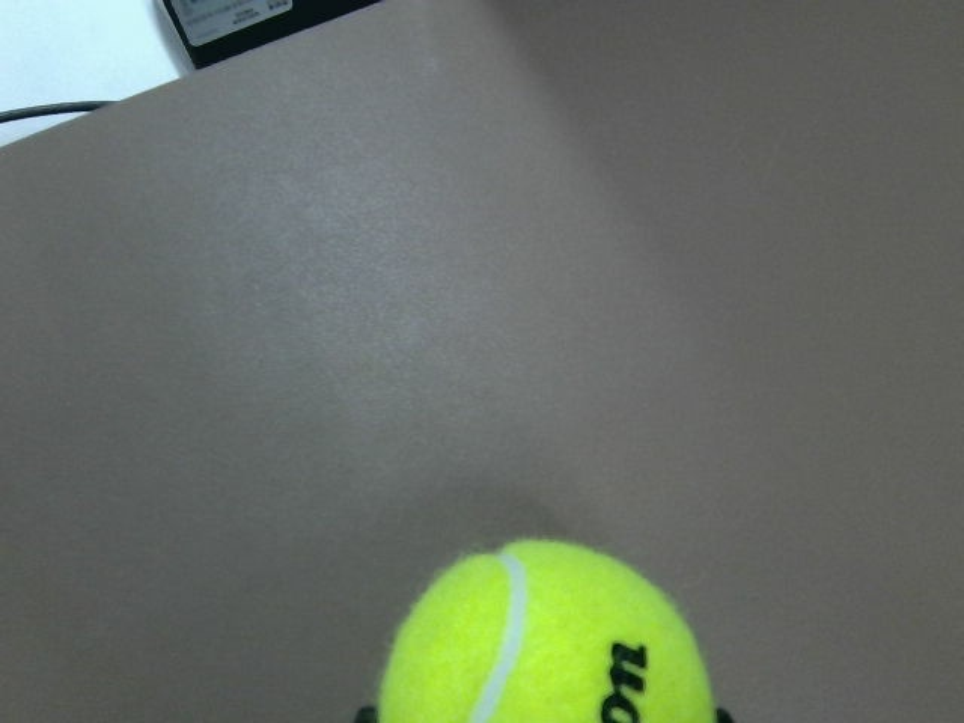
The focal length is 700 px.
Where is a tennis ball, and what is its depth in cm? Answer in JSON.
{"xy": [539, 631], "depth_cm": 12.0}
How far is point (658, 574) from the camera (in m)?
0.196
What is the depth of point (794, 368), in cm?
21.9
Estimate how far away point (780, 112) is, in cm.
25.2
